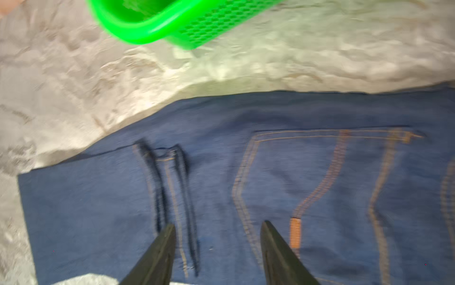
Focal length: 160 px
(1) Along the hand's up/down axis, how far is the green basket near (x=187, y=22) from the gripper's pointing line in inches?
Solution: Up: 4.3 inches.
(2) How far to the left or right of where the gripper is pointing is the green basket in inches?
Solution: Left: 0.8 inches.
(3) What is the distance between the camera and the green basket in inches?
Solution: 5.0 inches.
